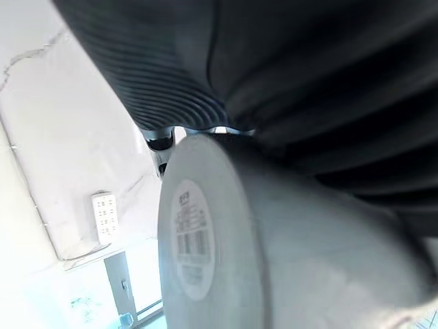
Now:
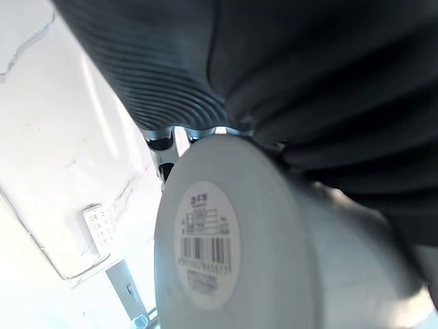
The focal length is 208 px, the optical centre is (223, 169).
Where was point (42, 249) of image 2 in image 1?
[44, 225]
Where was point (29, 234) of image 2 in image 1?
[36, 207]
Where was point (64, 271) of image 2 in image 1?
[61, 252]
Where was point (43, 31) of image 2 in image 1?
hidden
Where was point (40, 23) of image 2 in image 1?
hidden
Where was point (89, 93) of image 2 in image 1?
hidden
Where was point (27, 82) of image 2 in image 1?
[64, 63]
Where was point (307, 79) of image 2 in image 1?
on the gripper
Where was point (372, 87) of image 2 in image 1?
on the gripper
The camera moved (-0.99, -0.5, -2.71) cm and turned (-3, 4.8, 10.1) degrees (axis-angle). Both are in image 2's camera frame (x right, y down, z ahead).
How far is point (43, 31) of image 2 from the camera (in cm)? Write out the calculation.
In image 1: hidden, so can't triangulate
Depth by eye ≈ 49.5 cm
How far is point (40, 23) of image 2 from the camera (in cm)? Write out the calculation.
In image 1: hidden, so can't triangulate
Depth by eye ≈ 48.6 cm
